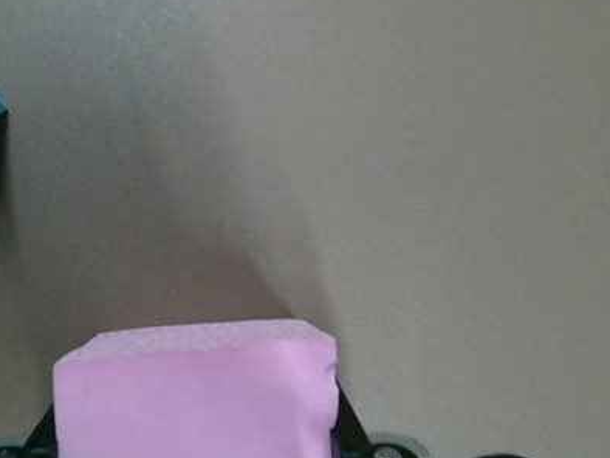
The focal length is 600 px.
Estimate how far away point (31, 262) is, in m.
0.180
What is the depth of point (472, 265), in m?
0.196
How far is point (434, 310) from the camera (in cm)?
19.2
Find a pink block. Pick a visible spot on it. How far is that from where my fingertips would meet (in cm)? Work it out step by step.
Where the fingertips would meet: at (205, 398), depth ≈ 16.4 cm
Pink block: at (195, 426), depth ≈ 12.0 cm
Forward = object depth − fingertip depth = 12.0 − 16.4 = -4.4 cm
Right of the fingertips ≈ 0.1 cm
Down from the fingertips ≈ -1.0 cm
Straight-line distance = √(forward² + right² + down²) = √((-4.4)² + 0.1² + (-1.0)²) = 4.5 cm
